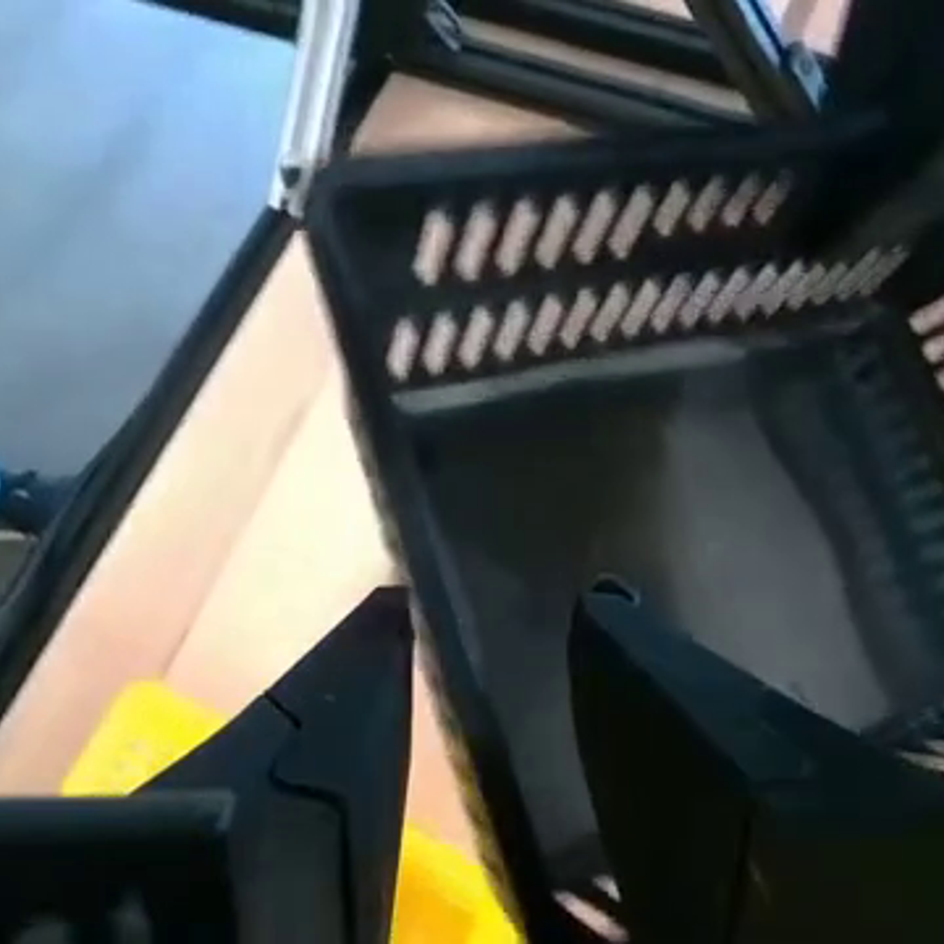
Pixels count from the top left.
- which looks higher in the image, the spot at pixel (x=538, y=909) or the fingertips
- the fingertips
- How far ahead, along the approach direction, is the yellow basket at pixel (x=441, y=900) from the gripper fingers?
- about 12.7 centimeters
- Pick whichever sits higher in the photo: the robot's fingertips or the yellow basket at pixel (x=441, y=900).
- the robot's fingertips
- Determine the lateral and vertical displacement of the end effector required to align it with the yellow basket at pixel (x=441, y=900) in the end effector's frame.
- left by 0.0 centimeters and down by 18.6 centimeters
